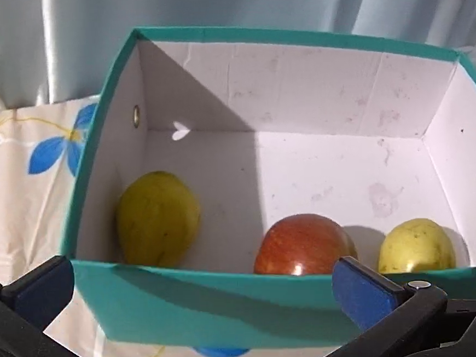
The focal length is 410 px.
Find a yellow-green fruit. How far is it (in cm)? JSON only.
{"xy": [157, 218], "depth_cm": 25.1}
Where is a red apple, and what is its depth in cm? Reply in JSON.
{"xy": [302, 246], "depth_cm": 22.8}
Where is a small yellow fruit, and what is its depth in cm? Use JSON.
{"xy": [416, 246], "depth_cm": 23.6}
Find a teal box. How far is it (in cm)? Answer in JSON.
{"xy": [200, 303], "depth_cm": 18.4}
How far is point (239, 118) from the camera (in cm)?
36.9
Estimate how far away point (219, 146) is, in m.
0.367
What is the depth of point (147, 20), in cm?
37.8
